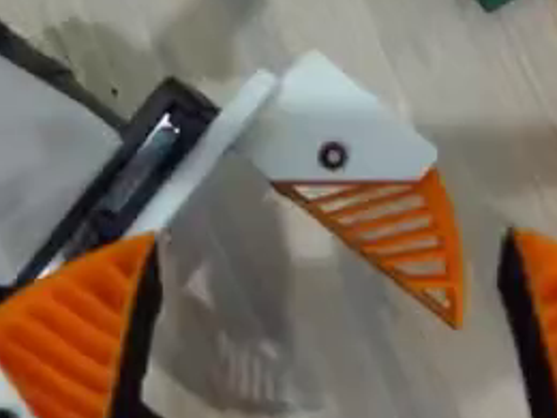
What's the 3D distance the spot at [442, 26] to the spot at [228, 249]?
My estimate is 16.4 centimeters.
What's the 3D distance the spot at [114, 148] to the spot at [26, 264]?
My estimate is 4.2 centimeters.
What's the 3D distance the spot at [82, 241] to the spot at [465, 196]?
My estimate is 23.7 centimeters.
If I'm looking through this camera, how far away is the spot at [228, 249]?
The camera is 42.8 centimeters from the spot at [228, 249].
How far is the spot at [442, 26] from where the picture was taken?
40.6 centimeters, roughly.
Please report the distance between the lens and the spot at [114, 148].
22.9 centimeters from the camera.
